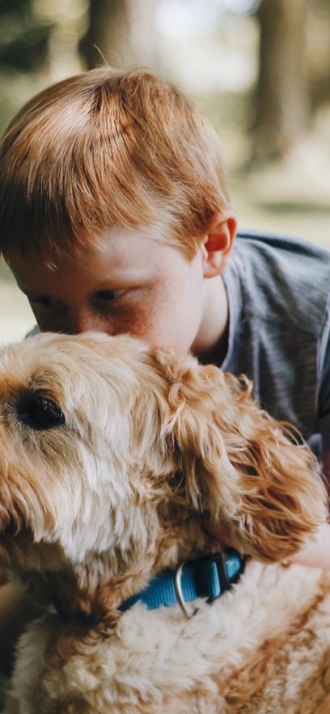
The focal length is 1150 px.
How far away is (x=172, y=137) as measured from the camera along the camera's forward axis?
2.71 meters

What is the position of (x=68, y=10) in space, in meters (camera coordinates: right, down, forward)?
(-2.13, -7.65, 25.49)

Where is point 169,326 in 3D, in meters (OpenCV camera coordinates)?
(0.01, -0.07, 2.72)

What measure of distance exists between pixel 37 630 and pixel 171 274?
0.88 metres

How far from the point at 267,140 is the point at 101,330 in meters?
18.0

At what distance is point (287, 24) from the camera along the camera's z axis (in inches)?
766

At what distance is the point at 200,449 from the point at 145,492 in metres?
0.16

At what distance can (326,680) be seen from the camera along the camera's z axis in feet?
8.06

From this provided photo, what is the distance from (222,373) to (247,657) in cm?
63

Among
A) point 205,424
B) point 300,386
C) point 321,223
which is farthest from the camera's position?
point 321,223

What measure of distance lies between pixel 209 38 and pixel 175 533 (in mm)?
38133

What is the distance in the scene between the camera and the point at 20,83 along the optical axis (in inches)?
773

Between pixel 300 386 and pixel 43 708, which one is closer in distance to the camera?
pixel 43 708

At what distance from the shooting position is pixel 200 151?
2.76 metres

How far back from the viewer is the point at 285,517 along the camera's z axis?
2.43 meters

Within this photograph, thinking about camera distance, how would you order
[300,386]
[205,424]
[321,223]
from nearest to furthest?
[205,424] < [300,386] < [321,223]

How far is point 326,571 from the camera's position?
273 cm

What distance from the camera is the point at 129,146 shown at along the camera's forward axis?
2.66 m

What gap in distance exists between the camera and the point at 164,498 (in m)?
2.52

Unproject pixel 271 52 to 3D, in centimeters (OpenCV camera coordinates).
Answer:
(182, -520, 1970)

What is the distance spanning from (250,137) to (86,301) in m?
19.2

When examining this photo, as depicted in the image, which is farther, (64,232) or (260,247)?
(260,247)

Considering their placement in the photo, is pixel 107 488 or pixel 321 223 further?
pixel 321 223
